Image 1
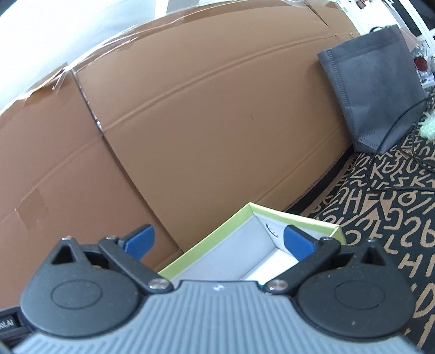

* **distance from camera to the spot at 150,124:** 12.5 inches
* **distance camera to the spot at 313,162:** 17.2 inches
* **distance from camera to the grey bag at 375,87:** 13.3 inches
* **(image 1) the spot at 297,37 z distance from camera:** 18.2 inches
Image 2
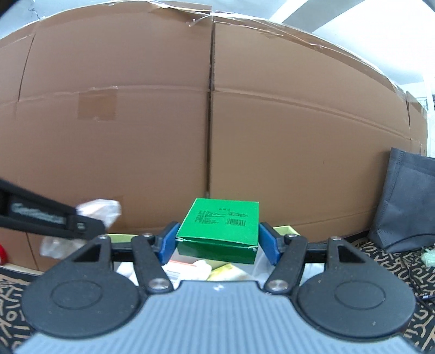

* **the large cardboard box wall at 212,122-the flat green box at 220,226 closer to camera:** the flat green box
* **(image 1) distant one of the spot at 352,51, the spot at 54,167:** the spot at 352,51
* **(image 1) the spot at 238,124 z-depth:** 14.7 inches
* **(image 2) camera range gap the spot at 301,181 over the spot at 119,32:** 4.9 inches
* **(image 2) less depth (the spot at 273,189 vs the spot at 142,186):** the spot at 142,186
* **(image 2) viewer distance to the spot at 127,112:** 10.1 inches
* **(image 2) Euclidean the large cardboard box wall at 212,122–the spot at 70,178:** 9.0 inches
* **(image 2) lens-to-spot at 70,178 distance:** 9.5 inches
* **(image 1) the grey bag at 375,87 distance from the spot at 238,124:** 14.0 inches
